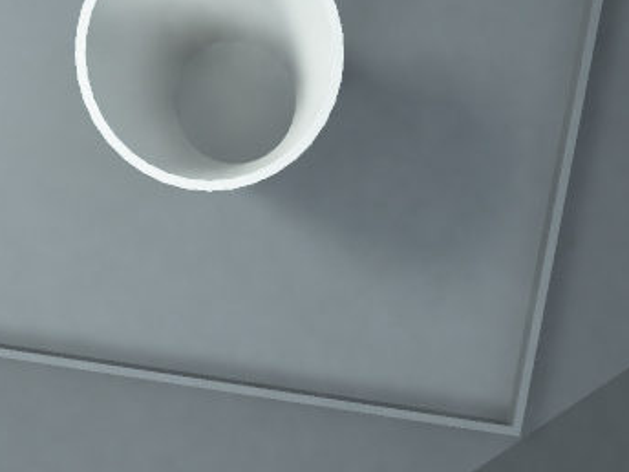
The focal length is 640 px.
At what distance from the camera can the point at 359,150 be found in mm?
274

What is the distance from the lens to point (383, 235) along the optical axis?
0.900ft

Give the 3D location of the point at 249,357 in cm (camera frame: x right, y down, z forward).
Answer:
(-2.9, 5.3, 27.4)

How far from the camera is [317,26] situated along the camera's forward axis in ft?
0.69

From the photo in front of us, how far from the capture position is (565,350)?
0.28m

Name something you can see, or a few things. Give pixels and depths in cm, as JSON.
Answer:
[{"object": "cup", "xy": [209, 52], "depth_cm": 26.8}, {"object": "tray", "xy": [308, 253], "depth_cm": 27.4}]

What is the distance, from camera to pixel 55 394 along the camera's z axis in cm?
27.6

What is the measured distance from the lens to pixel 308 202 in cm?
27.4

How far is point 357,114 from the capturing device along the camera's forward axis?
27.3 centimetres

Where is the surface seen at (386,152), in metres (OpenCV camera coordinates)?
(0.030, -0.035, 0.274)

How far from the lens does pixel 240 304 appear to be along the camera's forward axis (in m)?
0.27
